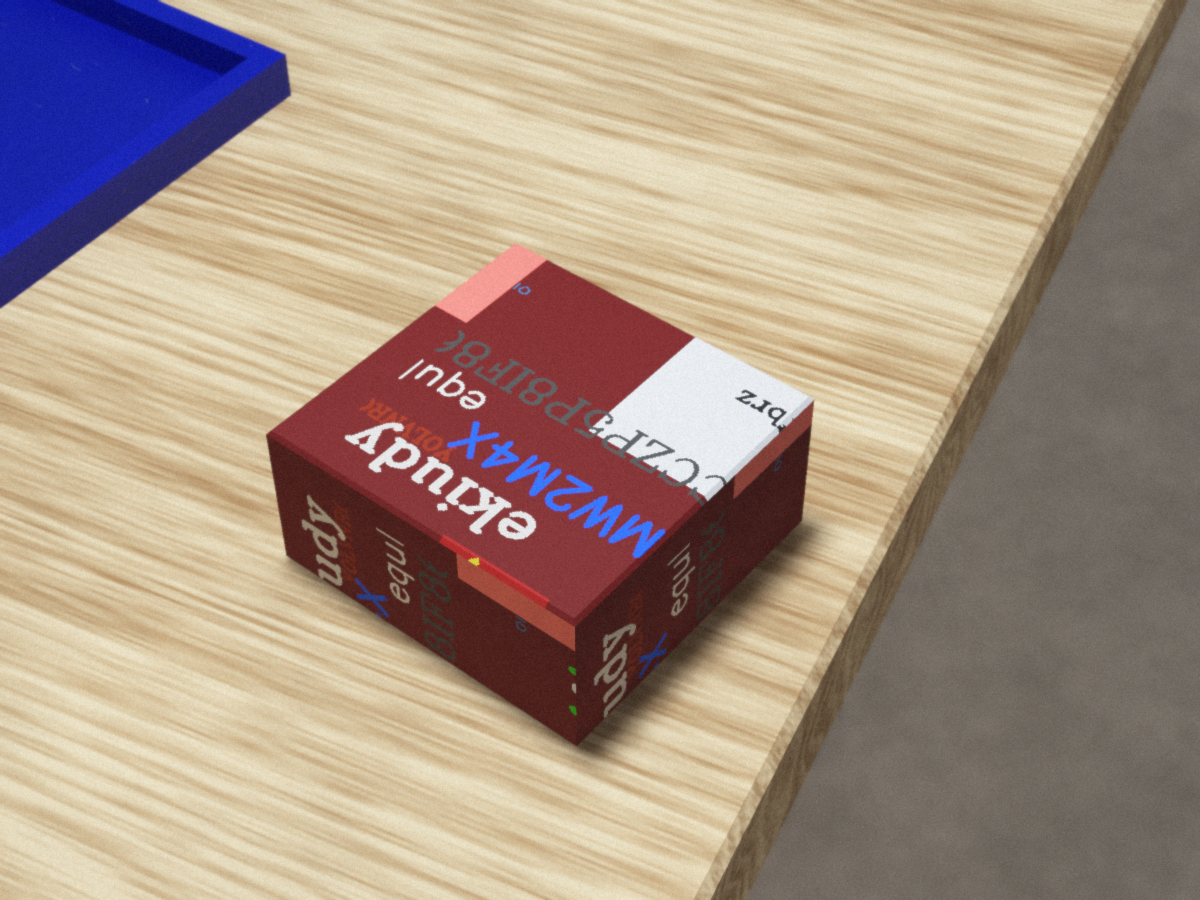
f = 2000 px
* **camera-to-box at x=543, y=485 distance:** 33 centimeters
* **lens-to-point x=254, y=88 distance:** 46 centimeters
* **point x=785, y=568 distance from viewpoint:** 36 centimeters
